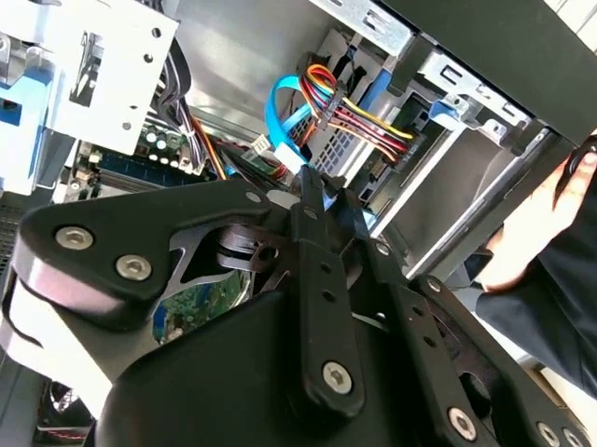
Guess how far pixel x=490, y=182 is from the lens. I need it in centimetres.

It's about 22.6 cm away.

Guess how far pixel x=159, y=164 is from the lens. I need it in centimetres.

It's about 32.0 cm away.

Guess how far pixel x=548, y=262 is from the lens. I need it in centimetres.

It's about 58.6 cm away.

